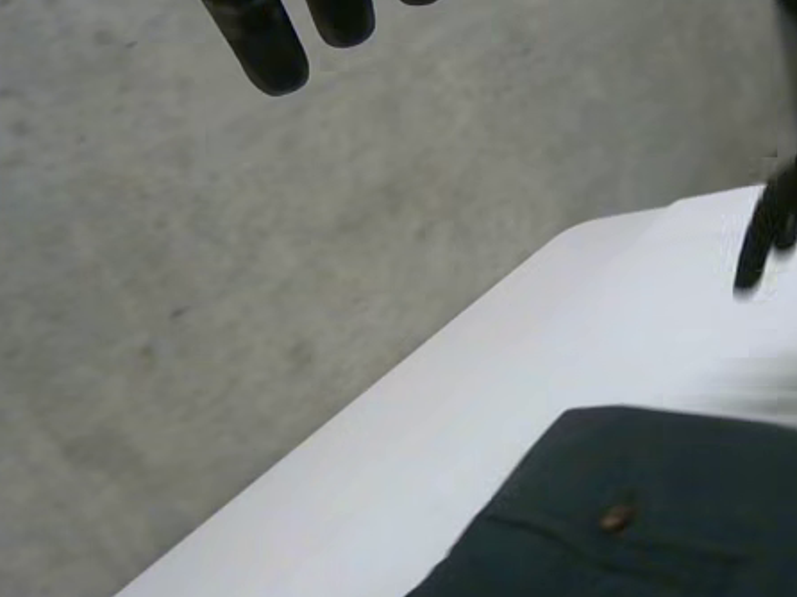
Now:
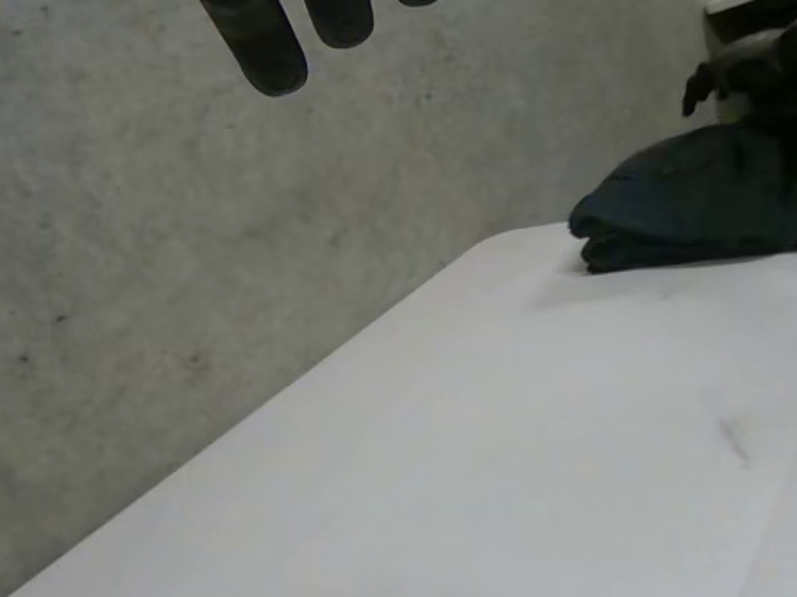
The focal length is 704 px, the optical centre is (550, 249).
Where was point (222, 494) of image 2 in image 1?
[331, 479]
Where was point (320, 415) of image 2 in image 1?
[419, 403]
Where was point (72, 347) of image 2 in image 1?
[188, 340]
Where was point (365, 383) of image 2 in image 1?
[460, 372]
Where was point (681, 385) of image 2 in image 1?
[789, 368]
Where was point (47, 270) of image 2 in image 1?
[164, 267]
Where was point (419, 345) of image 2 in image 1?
[510, 335]
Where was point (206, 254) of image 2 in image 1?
[305, 249]
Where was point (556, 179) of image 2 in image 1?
[633, 168]
